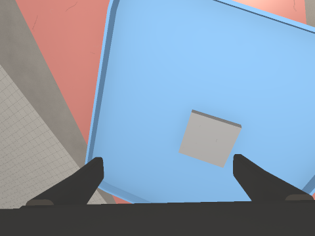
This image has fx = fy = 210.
How far does the tile located at (209, 138) lie from the point of view of this shot in inches? Round it.
Answer:
8 in.
closest to cam between the tray located at (229, 78) and the surface at (48, 156)?
Answer:
It looks like the tray located at (229, 78) is nearer.
So how far away from us is the surface at (175, 121) in this picture in inches? Round it.
Answer:
It's about 9 in away.
